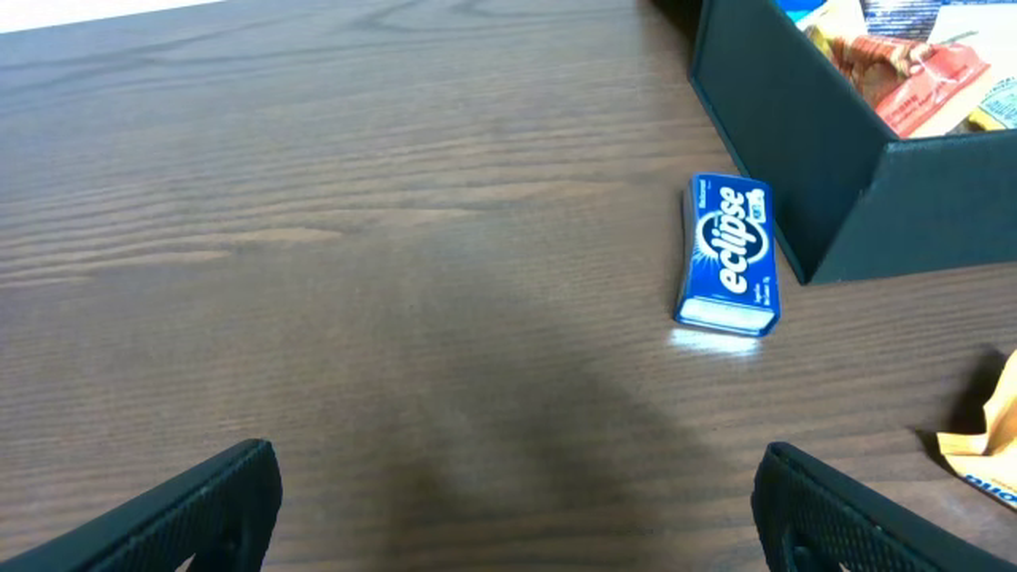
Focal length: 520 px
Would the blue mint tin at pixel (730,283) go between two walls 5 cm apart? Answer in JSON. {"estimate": true}
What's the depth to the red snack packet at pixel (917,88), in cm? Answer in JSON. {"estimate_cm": 19.1}
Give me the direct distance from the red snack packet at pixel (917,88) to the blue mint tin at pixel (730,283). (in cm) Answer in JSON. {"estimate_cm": 9.8}
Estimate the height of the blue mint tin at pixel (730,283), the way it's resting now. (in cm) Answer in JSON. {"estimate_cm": 2.5}
